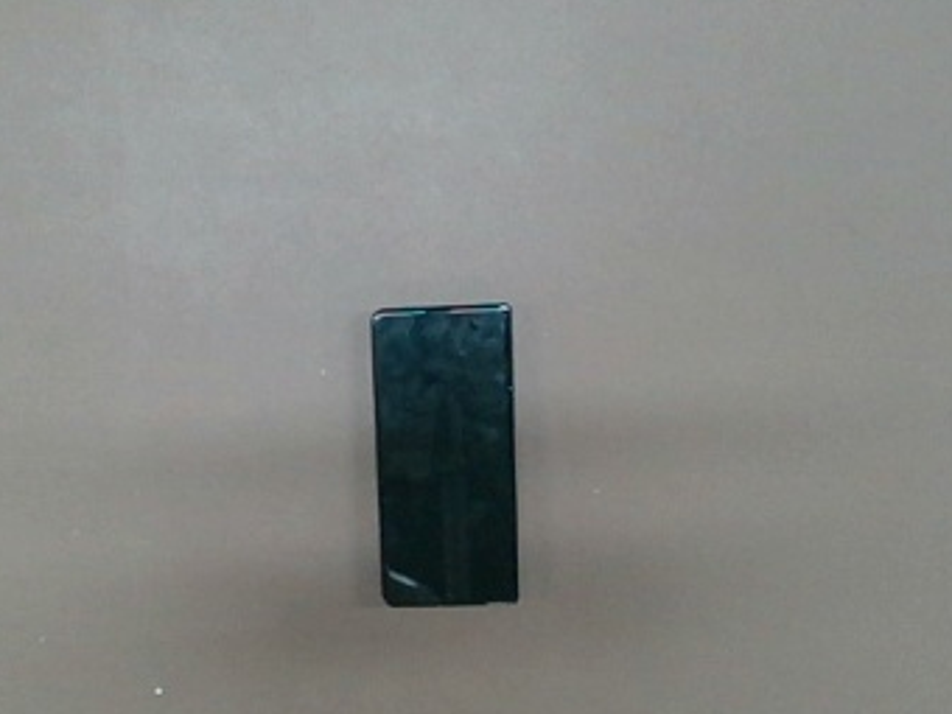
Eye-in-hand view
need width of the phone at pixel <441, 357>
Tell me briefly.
7.1 centimetres, roughly.
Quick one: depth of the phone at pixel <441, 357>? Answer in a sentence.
It's about 55.8 centimetres away.
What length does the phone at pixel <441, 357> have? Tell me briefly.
Best guess, 15.6 centimetres.
